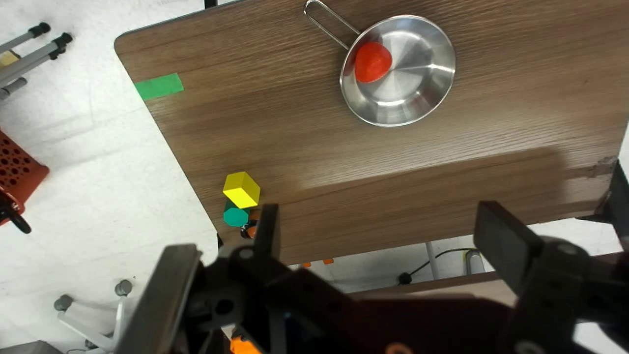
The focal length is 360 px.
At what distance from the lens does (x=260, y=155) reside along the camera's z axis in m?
0.52

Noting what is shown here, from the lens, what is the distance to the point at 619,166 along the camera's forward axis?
535 mm

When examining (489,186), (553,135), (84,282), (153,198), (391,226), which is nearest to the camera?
(553,135)

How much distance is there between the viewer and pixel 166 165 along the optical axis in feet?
4.28

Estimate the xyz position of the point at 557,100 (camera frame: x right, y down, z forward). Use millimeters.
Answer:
(317, -100, 468)

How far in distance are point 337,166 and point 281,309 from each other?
445mm

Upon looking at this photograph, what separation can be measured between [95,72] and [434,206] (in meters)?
1.06

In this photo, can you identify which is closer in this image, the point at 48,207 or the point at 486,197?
the point at 486,197

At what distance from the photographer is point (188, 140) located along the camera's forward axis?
0.50 metres

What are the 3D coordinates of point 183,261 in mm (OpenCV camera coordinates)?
(-39, 25, 106)

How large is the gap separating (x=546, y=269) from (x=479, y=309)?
0.078 ft

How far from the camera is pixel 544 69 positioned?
0.44 metres

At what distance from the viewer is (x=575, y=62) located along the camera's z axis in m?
0.44

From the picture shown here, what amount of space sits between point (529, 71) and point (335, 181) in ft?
0.95

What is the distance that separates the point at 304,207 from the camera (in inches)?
22.70

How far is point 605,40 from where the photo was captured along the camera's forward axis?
1.387 feet

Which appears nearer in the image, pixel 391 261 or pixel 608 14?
pixel 608 14

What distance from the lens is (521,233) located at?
129 millimetres

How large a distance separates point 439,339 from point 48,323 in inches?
100.24

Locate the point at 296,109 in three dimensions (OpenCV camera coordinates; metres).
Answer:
(-0.023, -0.089, 0.478)

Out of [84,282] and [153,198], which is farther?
[84,282]

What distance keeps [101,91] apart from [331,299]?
1266mm

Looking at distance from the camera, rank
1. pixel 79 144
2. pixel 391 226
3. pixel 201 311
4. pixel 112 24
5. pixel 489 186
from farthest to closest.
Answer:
pixel 79 144
pixel 112 24
pixel 391 226
pixel 489 186
pixel 201 311
